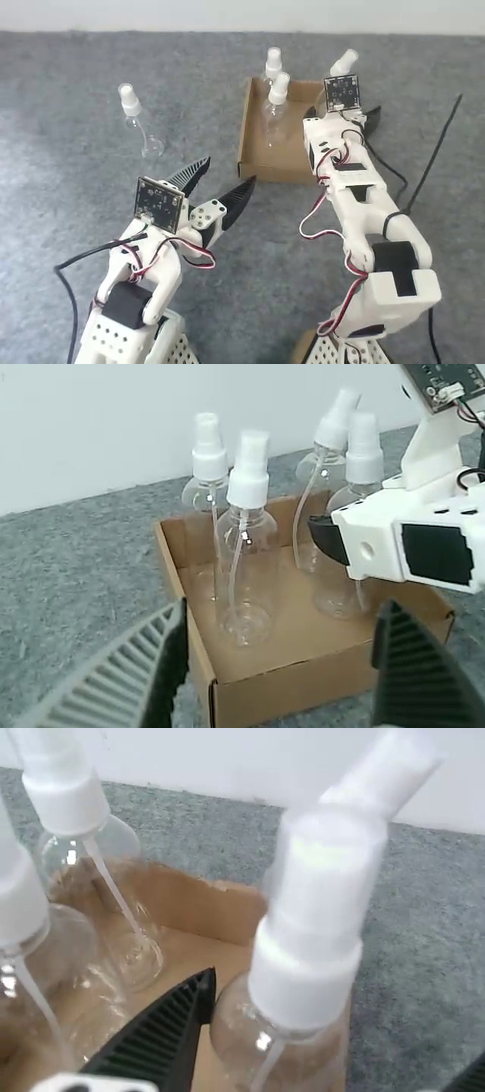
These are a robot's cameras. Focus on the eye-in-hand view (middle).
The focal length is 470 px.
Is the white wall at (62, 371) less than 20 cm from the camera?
No
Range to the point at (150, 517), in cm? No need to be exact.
44 cm
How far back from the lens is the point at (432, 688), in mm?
91 mm
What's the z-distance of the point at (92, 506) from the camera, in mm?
454 mm
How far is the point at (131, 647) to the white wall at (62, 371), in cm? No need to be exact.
38 cm
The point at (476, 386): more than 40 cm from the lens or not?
No
